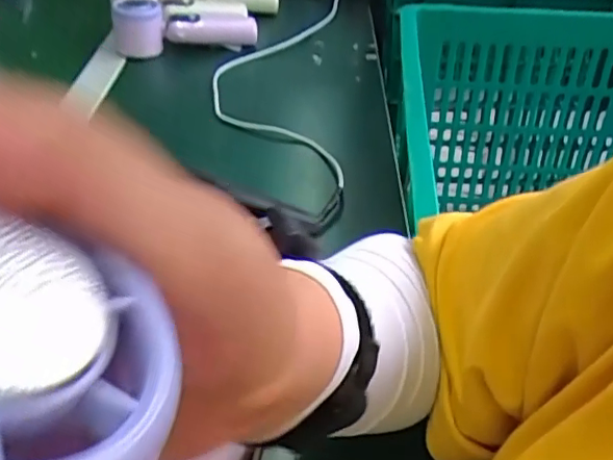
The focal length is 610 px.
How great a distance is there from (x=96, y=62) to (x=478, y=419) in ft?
2.297

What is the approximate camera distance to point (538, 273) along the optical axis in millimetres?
226

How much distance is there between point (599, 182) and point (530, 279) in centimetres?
4.3

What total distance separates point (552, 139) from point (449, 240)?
0.590 meters

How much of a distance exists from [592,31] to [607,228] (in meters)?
0.600

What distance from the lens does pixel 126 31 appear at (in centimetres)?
74.0

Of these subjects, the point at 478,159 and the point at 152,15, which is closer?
the point at 152,15

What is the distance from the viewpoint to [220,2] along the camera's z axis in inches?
32.80

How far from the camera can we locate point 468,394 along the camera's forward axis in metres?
0.252

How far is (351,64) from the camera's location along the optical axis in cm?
74.7

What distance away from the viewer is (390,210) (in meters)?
0.882

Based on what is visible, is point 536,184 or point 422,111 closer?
point 422,111

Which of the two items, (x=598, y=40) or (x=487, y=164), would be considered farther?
(x=487, y=164)

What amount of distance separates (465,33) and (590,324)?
566 millimetres

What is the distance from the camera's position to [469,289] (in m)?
0.249

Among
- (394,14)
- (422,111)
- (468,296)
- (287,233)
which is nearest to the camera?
(287,233)

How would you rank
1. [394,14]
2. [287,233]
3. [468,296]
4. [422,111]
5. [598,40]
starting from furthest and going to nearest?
[394,14] > [598,40] > [422,111] > [468,296] > [287,233]

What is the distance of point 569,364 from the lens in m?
0.212

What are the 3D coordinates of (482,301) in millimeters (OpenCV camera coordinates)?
(71, 29, 243)

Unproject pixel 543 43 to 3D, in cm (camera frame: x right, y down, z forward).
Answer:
(28.4, -22.3, 72.5)

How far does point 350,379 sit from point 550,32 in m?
0.664

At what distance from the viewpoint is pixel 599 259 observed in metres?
0.203

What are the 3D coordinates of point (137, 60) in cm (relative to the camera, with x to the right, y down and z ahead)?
(-20.8, -20.9, 76.6)
